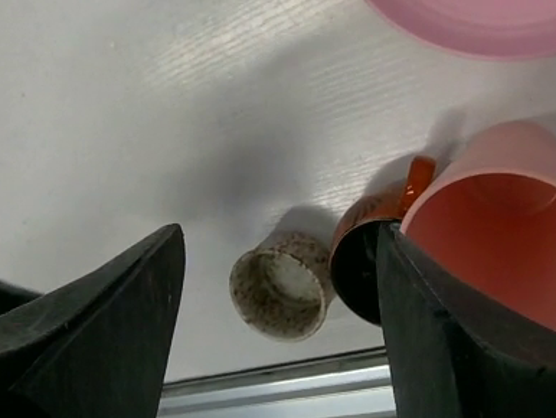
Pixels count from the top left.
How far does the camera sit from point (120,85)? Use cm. 42.7 centimeters, roughly.
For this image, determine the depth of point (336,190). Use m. Estimated at 0.386 meters.
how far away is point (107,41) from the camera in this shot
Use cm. I'd say 41.6 centimeters.
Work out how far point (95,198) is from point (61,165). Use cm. I get 4.1 centimeters.
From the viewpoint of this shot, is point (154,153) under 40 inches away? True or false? true
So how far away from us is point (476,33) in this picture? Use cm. Around 30.1 centimeters.
